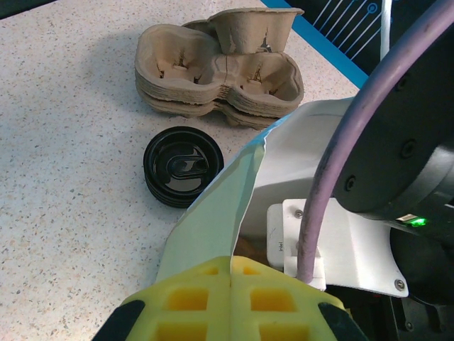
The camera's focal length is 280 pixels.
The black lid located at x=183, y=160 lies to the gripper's left.
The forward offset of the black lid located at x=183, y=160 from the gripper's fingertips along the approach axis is 231 mm.
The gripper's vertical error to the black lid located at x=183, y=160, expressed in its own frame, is 67 mm down.
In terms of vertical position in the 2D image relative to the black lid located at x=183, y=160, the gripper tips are further down.
